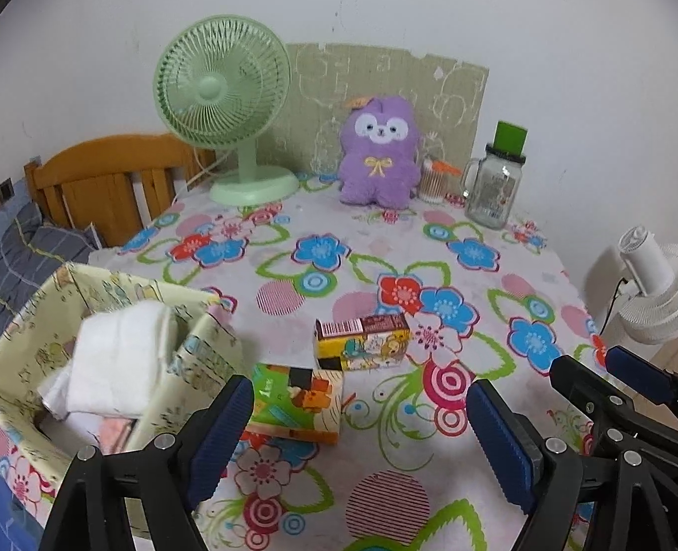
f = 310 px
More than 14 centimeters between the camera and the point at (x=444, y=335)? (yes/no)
Yes.

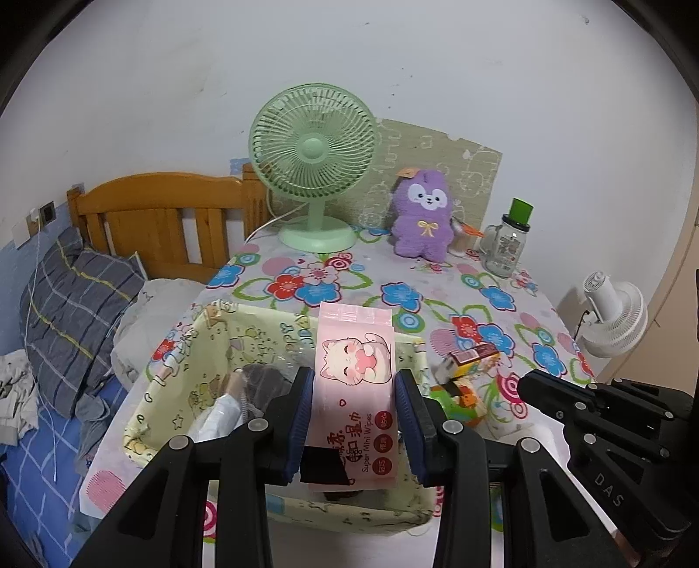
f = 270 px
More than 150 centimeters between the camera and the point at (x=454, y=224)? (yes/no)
No.

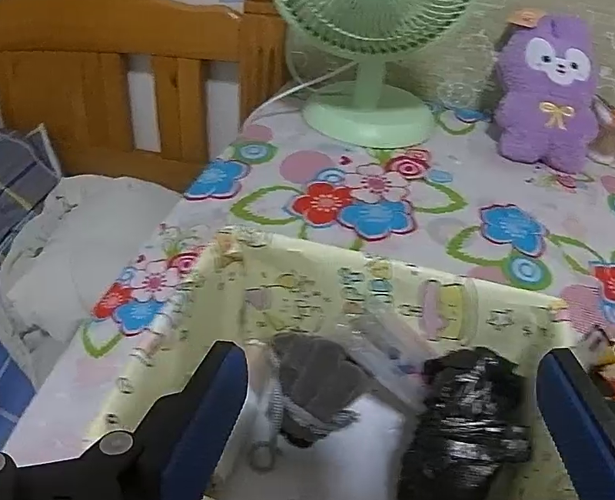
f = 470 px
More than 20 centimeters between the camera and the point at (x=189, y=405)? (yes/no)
No.

